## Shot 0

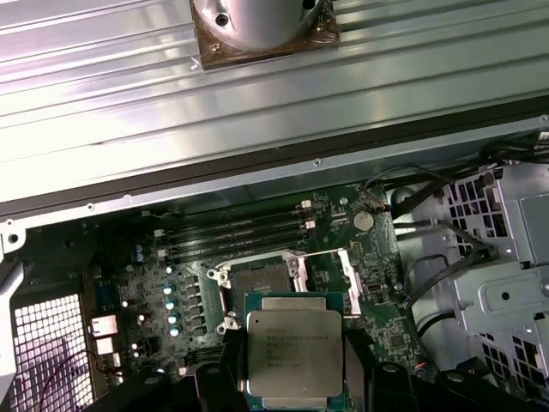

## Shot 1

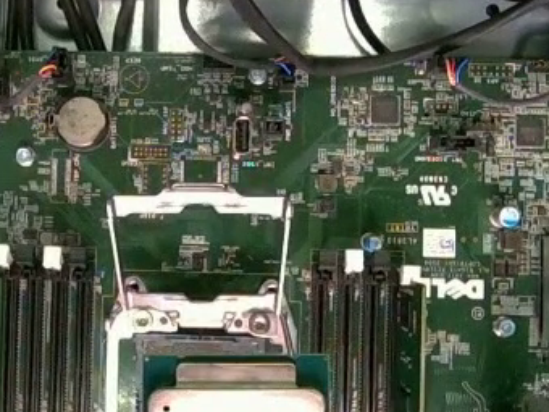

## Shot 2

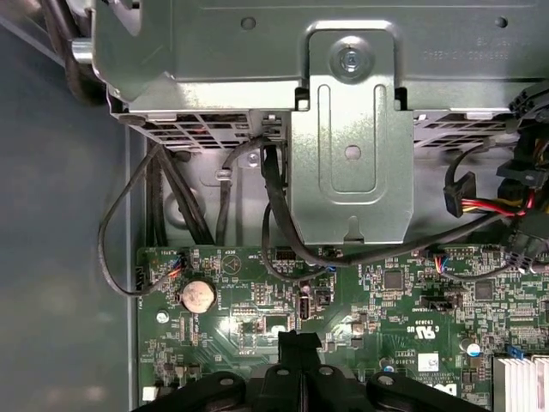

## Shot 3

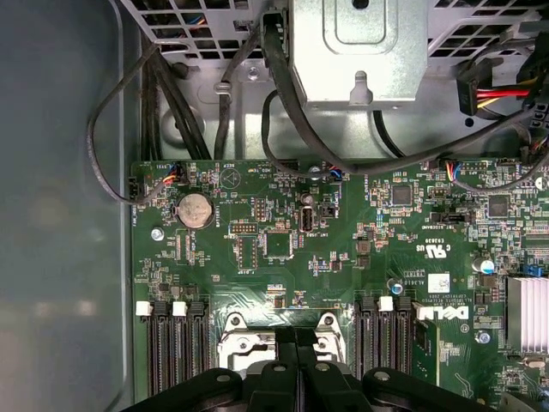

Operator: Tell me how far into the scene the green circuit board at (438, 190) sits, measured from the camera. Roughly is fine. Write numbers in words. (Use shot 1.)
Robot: twenty-seven centimetres
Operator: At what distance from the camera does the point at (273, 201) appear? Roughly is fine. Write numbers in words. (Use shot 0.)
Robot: thirty-five centimetres
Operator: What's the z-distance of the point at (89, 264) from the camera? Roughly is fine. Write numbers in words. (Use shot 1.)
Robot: twenty-five centimetres
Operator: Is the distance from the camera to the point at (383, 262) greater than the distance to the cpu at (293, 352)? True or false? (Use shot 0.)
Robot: true
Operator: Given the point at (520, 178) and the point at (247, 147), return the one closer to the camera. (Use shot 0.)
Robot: the point at (520, 178)
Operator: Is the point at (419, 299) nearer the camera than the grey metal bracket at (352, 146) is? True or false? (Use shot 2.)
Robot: false
